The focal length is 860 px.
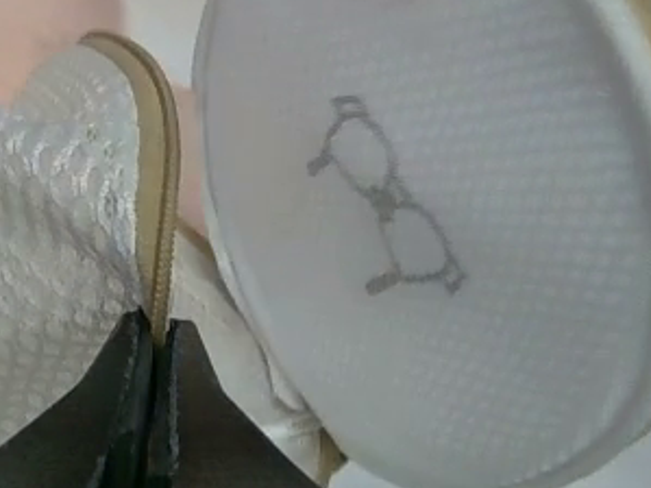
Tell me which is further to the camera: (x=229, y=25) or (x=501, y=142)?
(x=229, y=25)

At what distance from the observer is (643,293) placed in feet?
0.577

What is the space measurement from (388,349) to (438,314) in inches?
0.82

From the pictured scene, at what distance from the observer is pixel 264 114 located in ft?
0.767

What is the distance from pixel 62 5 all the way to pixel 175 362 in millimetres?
352

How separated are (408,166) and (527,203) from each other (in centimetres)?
3.2

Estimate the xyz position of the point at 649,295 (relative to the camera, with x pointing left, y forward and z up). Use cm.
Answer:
(-6.2, 17.5, -1.0)

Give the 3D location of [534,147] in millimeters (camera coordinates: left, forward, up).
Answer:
(-43, 185, 20)

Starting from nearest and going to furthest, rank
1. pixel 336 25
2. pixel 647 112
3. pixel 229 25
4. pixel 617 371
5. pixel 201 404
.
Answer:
pixel 201 404 → pixel 647 112 → pixel 617 371 → pixel 336 25 → pixel 229 25

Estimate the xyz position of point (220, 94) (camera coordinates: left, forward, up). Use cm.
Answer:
(3.0, 24.0, 4.2)

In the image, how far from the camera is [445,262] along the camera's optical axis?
211 millimetres

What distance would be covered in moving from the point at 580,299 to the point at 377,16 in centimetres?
7.7

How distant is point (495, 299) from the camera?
0.669 feet

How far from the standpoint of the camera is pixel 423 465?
22.8cm

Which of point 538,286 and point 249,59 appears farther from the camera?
point 249,59

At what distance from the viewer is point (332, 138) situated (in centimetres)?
22.2

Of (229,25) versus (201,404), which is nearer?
(201,404)

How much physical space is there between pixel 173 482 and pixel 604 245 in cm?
12.5

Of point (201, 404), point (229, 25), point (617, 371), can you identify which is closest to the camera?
point (201, 404)

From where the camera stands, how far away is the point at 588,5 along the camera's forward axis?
0.163 metres

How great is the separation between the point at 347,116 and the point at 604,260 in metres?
0.071

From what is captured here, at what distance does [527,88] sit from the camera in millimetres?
181

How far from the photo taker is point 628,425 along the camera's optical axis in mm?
184
